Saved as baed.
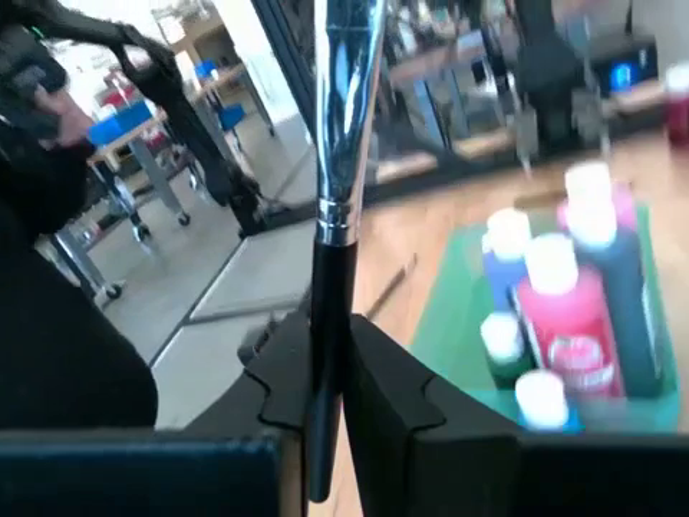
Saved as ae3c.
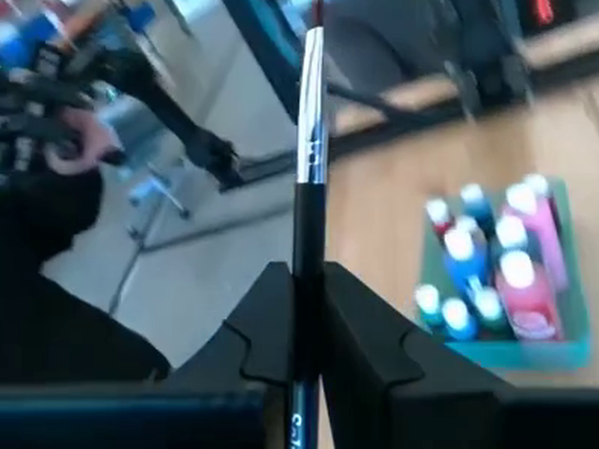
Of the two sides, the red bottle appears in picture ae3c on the right.
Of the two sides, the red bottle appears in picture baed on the right.
